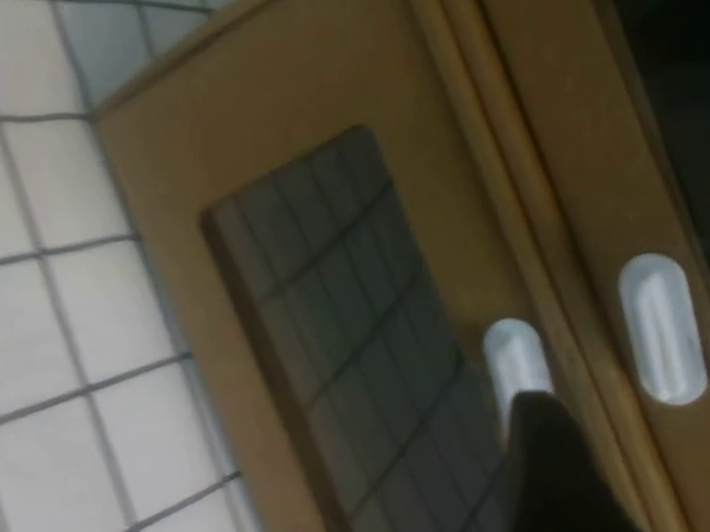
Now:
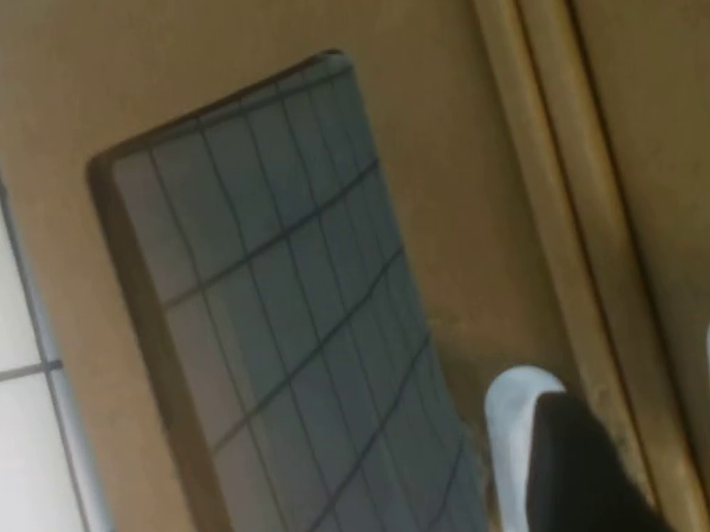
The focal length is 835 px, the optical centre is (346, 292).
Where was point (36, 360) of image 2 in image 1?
[172, 354]
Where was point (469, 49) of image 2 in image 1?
[447, 116]
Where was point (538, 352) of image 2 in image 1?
[514, 309]
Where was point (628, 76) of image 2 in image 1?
[550, 125]
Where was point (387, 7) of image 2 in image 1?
[392, 93]
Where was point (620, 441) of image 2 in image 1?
[571, 360]
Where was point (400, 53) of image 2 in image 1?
[403, 121]
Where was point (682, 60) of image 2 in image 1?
[581, 112]
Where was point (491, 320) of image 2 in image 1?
[483, 291]
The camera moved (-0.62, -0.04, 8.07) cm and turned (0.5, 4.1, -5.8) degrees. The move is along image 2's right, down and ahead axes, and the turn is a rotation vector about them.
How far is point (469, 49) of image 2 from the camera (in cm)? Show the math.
Same point in image 1: (447, 116)
Lens distortion: small
With the camera's turn undone = (447, 116) rotated by (-0.5, -4.1, 5.8) degrees = (403, 133)
Disparity in y = 133 − 49 = 84 px
Pixels from centre = 133 − 292 = -159 px
Depth = (focal length × move down − pixels from centre × move ahead) ÷ disparity = (835 × (-0.04) − (-159) × 8.07) ÷ 84 = (-33.4 − (-1283.13)) ÷ 84 = 1249.73 ÷ 84 = 14.9 cm
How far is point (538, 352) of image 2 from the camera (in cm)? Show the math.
Same point in image 1: (514, 309)
Lens distortion: small
With the camera's turn undone = (514, 309) rotated by (-0.5, -4.1, 5.8) degrees = (450, 330)
Disparity in x = 450 − 538 = -88 px
Pixels from centre = 450 − 346 = 104 px
Depth = (focal length × move right − pixels from centre × move ahead) ÷ disparity = (835 × (-0.62) − 104 × 8.07) ÷ (-88) = (-517.7 − 839.28) ÷ (-88) = -1356.98 ÷ (-88) = 15.4 cm
